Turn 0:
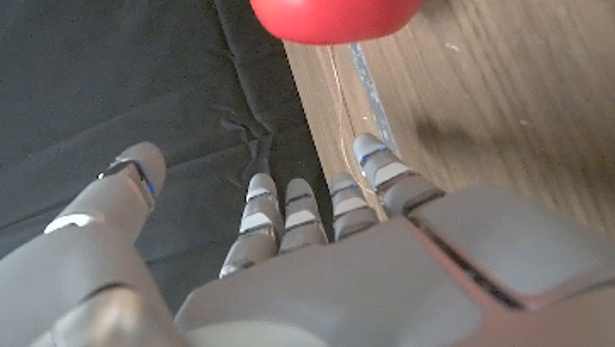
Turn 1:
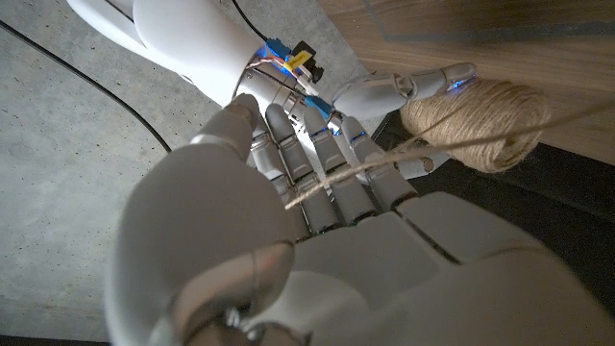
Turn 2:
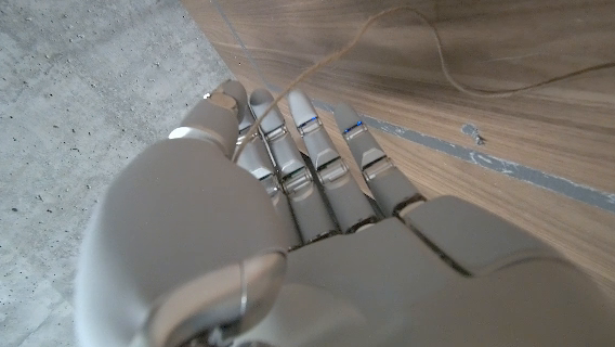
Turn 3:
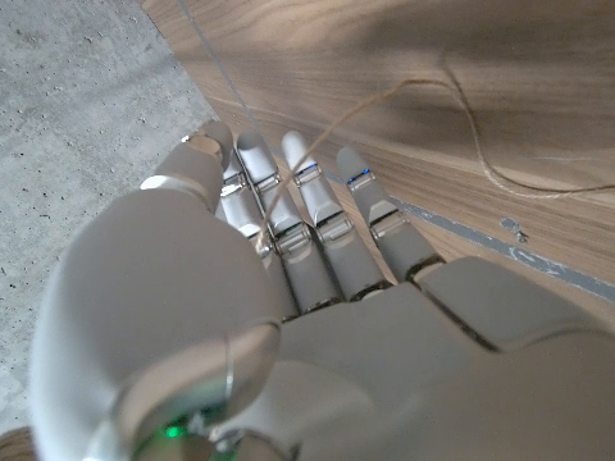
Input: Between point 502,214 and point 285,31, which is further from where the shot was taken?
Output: Point 285,31.
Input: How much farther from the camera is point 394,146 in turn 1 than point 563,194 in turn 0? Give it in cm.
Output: 60.8 centimetres.
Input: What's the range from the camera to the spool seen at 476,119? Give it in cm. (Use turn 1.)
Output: 17.7 centimetres.
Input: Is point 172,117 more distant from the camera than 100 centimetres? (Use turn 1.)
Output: No.
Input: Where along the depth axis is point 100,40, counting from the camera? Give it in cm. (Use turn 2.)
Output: 50.8 centimetres.
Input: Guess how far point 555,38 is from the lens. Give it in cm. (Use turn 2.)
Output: 13.3 centimetres.
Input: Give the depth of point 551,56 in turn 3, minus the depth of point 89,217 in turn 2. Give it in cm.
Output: -47.4 centimetres.
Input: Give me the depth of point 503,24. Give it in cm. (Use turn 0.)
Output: 13.9 centimetres.
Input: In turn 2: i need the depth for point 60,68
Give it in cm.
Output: 48.5 centimetres.
